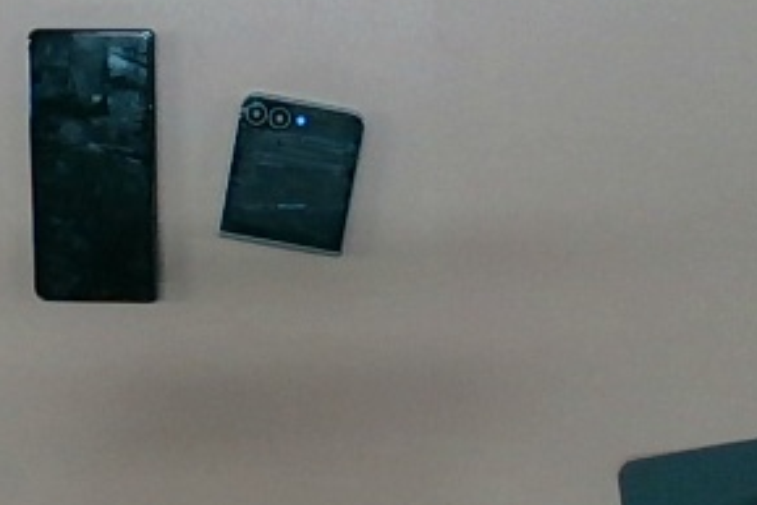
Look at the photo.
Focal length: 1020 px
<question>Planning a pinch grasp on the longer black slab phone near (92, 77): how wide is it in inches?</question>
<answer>2.8 inches</answer>
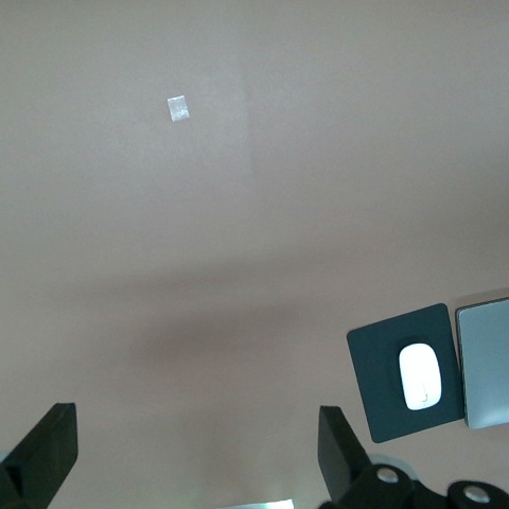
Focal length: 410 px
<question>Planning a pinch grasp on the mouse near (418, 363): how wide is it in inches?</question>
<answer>2.3 inches</answer>
